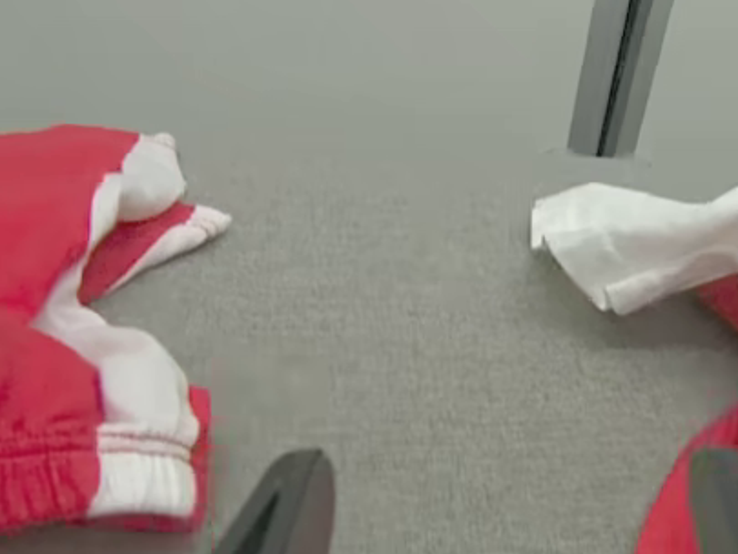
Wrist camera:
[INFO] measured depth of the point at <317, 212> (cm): 37.2
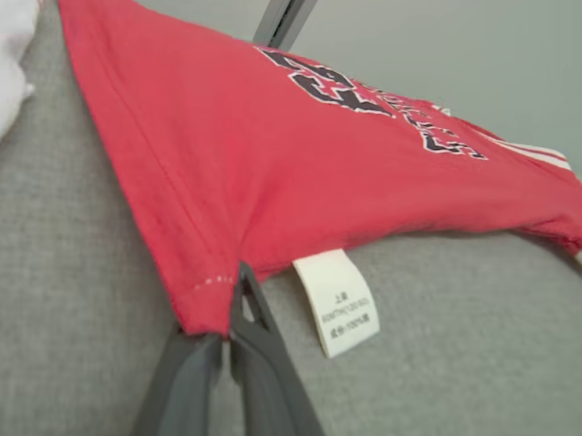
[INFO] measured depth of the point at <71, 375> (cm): 7.4
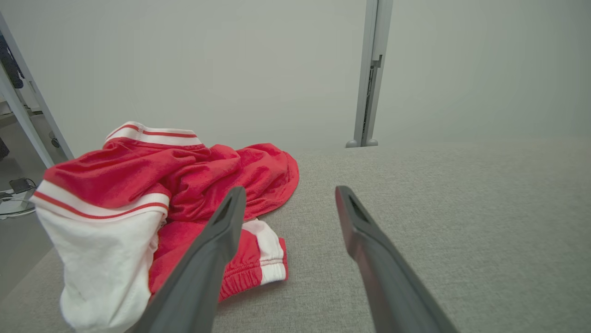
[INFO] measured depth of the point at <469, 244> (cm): 21.9
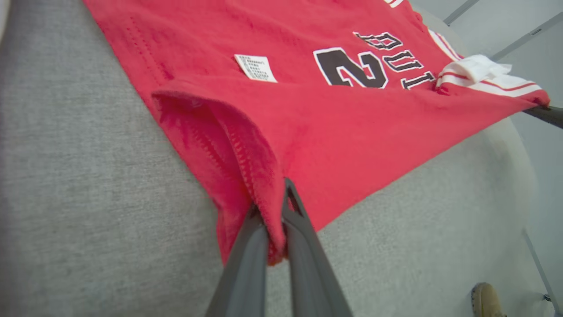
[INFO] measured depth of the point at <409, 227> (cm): 18.9
